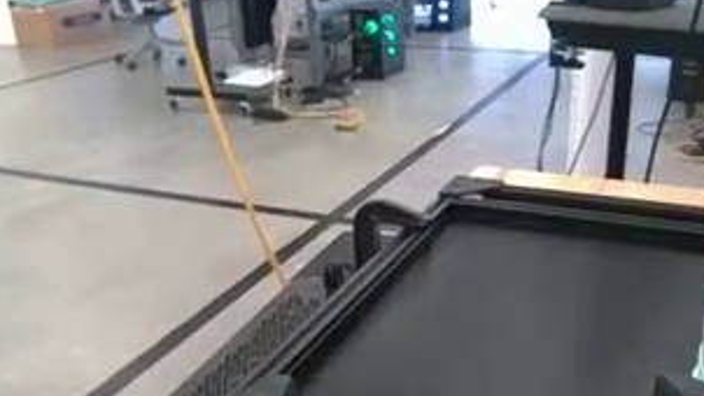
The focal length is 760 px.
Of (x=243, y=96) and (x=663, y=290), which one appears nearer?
(x=663, y=290)

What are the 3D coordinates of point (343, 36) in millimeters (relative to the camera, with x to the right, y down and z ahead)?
(-43, -1089, 5310)

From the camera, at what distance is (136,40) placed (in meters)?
6.703

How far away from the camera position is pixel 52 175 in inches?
155.28

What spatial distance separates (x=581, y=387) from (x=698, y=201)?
0.369 m

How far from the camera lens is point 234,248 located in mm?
2986

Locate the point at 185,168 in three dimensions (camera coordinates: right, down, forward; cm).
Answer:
(-82.9, -13.5, 390.1)

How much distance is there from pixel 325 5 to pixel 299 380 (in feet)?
15.747

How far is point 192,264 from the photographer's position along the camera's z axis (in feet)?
9.427

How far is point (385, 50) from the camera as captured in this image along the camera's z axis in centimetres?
537.7

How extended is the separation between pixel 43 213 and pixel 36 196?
0.787 feet

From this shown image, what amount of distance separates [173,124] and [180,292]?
2.234 m

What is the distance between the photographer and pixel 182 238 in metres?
3.090

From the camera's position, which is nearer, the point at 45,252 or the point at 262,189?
the point at 45,252

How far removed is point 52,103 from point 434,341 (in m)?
5.244

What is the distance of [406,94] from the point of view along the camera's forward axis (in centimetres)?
506.9

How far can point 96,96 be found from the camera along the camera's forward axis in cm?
539.3

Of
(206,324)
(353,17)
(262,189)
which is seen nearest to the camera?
(206,324)

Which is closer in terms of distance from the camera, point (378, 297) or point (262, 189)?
point (378, 297)

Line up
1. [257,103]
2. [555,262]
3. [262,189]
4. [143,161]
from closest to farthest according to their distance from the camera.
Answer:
[555,262] < [262,189] < [143,161] < [257,103]

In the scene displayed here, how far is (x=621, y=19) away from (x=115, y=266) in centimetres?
219.1

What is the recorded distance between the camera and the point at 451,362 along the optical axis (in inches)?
22.27

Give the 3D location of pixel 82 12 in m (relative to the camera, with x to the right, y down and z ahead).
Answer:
(-2.205, -1.505, 6.589)
